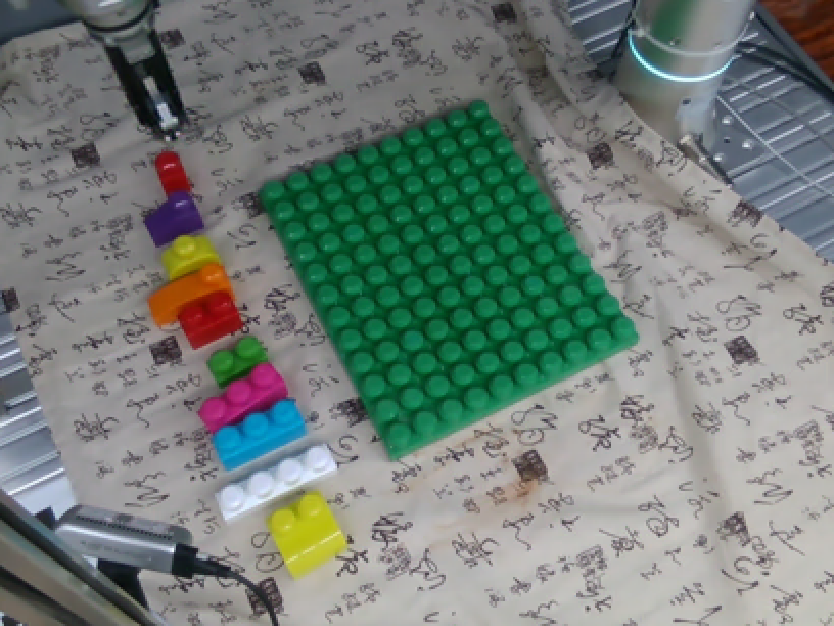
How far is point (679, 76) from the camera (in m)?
1.073
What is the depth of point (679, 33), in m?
1.019
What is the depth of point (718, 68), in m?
1.080
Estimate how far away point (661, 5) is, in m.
1.009
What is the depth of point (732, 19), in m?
1.002
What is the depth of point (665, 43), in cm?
104.0
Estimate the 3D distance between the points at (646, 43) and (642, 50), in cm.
1.3
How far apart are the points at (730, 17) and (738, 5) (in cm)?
1.6
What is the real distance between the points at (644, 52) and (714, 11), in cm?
10.5
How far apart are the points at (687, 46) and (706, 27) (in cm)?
3.1
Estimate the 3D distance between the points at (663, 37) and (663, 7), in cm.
3.8
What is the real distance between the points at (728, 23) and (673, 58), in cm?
7.1
